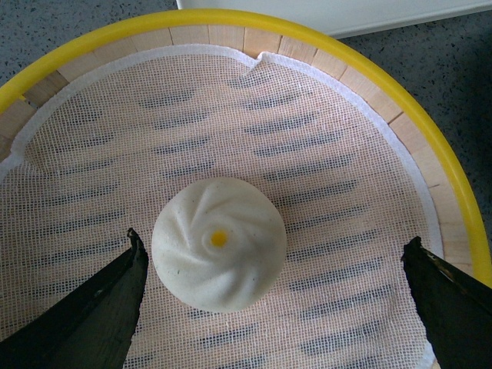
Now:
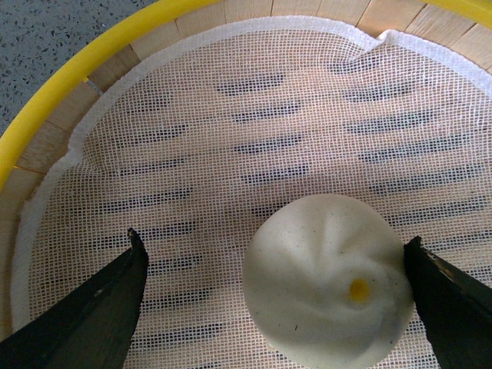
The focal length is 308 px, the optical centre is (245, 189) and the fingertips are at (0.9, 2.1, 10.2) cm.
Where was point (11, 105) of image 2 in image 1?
out of view
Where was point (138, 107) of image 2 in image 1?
[72, 119]
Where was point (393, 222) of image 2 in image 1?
[283, 202]
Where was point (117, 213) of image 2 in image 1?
[57, 205]
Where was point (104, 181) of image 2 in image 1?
[45, 180]
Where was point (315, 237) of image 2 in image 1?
[192, 205]
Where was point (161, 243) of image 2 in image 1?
[94, 227]
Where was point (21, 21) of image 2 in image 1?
out of view
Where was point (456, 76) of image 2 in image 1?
[320, 84]
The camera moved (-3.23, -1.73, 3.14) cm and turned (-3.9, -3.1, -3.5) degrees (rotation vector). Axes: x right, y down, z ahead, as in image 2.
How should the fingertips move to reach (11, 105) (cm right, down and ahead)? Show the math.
In image 1: out of view, so can't triangulate
Depth by eye ≈ 16.0 cm
Right of the camera = (x - centre x) · depth / focal length = (11 - 245) · 16.0 / 308 = -12.2 cm
Down from the camera = (y - centre y) · depth / focal length = (105 - 189) · 16.0 / 308 = -4.4 cm
Offset = (right, down, depth) - fingertips = (-12.2, -4.4, 16.0) - (0.9, 2.1, 10.2) = (-13.1, -6.5, 5.8) cm
Between the fingers? no
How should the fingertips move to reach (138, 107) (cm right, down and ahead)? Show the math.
In image 1: (72, 119)
Lens distortion: small
With the camera's turn undone = (72, 119) rotated by (3.9, 3.1, 3.5) degrees = (95, 89)
Parallax in x = 95 - 138 = -43 px
Pixels from centre = 95 - 245 = -150 px
Depth = (focal length · move right - pixels from centre · move ahead) / parallax = (308 · (-3.23) - (-150) · 3.14) / (-43) = (-994.84 - (-471)) / (-43) = -523.84 / (-43) = 12.2 cm
Right of the camera = (x - centre x) · depth / focal length = (138 - 245) · 12.2 / 308 = -4.2 cm
Down from the camera = (y - centre y) · depth / focal length = (107 - 189) · 12.2 / 308 = -3.2 cm
Offset = (right, down, depth) - fingertips = (-4.2, -3.2, 12.2) - (0.9, 2.1, 10.2) = (-5.1, -5.3, 2.0) cm
Between the fingers? no
